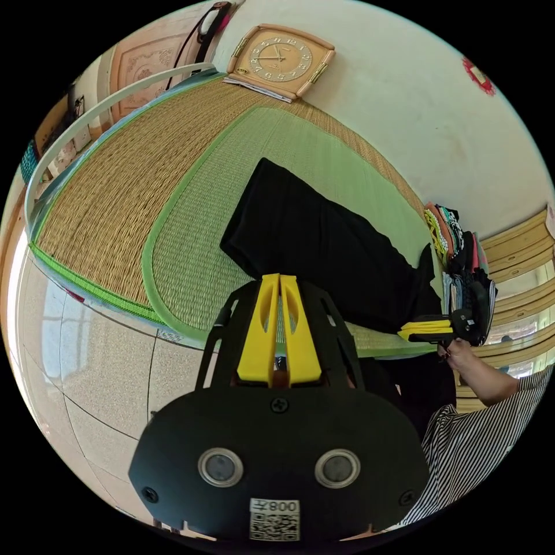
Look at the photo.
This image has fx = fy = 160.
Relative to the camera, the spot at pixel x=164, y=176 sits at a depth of 20.3 cm.
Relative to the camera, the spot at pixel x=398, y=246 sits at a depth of 47.8 cm.
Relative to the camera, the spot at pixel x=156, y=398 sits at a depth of 50.2 cm.
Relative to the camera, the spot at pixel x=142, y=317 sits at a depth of 15.7 cm.
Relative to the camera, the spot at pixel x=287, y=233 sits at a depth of 26.2 cm.
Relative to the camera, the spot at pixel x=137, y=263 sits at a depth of 16.6 cm.
